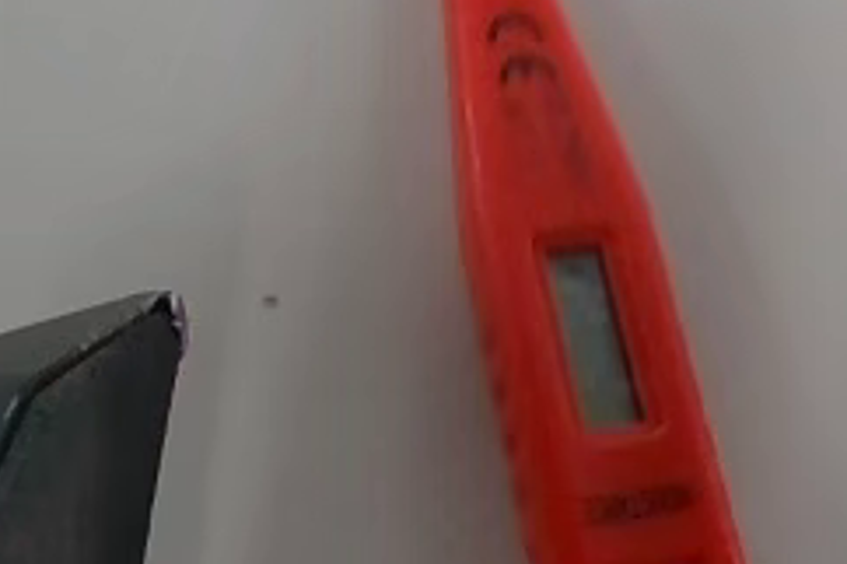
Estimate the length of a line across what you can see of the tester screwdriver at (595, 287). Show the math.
Physical size ≈ 1.8 cm
Endpoints: (476, 318), (666, 269)
Apparent size = √((666 - 476)² + (318 - 269)²) = 196 px
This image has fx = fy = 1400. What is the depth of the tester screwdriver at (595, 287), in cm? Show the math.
Distance from the camera = focal length · physical size / apparent size = 1400 · 1.8 / 196 = 12.9 cm
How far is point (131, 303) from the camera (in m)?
0.10
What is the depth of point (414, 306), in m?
0.13
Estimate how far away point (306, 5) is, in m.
0.14
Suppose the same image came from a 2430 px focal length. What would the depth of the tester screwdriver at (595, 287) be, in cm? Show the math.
Distance from the camera = focal length · physical size / apparent size = 2430 · 1.8 / 196 = 22.3 cm
